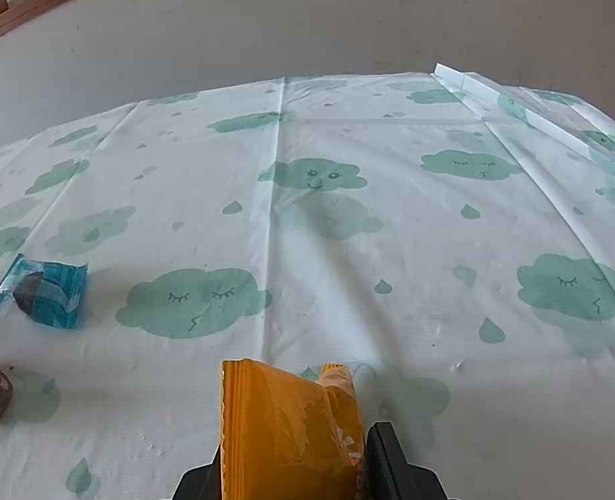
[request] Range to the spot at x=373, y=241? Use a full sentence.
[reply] Measured from the camera, the spot at x=373, y=241 is 20.0 centimeters away.
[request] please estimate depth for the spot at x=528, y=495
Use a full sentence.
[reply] The range from the camera to the spot at x=528, y=495 is 9.9 centimeters.
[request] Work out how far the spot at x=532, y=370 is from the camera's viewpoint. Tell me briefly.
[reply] The spot at x=532, y=370 sits 13.5 centimeters from the camera.
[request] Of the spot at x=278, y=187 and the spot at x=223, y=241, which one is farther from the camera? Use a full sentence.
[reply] Comparing how far the spot at x=223, y=241 and the spot at x=278, y=187 are from the camera, the farther is the spot at x=278, y=187.
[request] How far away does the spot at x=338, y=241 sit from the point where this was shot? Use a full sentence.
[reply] The picture puts the spot at x=338, y=241 at a depth of 20.2 centimeters.
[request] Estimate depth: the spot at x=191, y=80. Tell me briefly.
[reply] The spot at x=191, y=80 is at a depth of 104.3 centimeters.
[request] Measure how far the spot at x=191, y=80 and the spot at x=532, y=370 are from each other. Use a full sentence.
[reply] The distance of the spot at x=191, y=80 from the spot at x=532, y=370 is about 112.3 centimeters.
